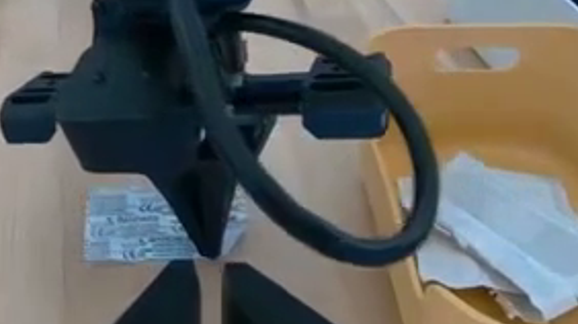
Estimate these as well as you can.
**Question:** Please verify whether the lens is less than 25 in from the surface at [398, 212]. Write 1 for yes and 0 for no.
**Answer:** 1

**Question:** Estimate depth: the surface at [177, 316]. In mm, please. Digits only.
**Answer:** 81

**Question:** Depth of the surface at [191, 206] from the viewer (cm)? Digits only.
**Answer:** 28.6

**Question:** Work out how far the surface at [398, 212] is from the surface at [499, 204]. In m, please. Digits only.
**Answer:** 0.077

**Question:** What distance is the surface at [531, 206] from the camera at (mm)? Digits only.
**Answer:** 376

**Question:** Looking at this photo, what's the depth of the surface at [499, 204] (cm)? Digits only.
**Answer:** 37.5

